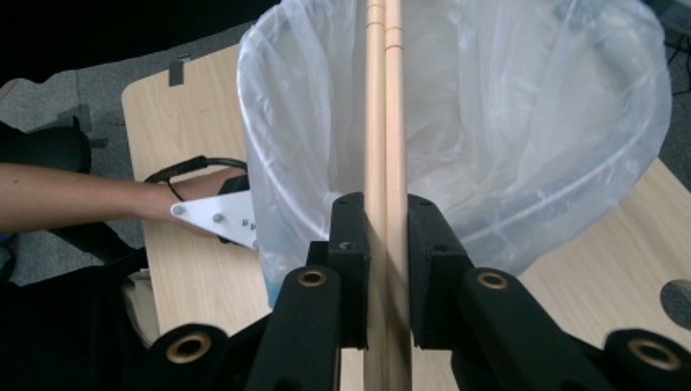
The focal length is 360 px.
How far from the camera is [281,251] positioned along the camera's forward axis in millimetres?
196

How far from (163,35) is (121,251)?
33.82 inches

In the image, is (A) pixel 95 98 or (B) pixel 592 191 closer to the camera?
(B) pixel 592 191

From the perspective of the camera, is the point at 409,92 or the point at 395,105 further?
the point at 409,92

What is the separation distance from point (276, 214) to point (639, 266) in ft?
1.29

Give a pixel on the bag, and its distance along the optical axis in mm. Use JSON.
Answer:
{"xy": [528, 123], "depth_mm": 257}

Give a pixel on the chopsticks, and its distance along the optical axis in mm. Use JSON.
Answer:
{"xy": [385, 123], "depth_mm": 117}

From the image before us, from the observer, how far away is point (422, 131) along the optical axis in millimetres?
389

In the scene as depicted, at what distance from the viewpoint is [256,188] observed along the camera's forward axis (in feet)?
0.61

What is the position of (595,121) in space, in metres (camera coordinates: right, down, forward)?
(0.145, -0.043, 0.204)

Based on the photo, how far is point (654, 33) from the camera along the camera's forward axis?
0.18m

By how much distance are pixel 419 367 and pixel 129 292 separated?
41.3cm

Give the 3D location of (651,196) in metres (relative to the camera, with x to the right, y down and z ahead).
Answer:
(0.342, 0.001, 0.393)

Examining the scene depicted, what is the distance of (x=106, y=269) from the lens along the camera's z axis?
0.54 meters

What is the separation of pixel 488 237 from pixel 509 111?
0.16 meters

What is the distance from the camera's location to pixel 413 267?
8.7 centimetres

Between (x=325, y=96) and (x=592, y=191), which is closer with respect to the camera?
(x=592, y=191)

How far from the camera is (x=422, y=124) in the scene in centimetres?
38.3

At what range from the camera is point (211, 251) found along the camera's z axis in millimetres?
414
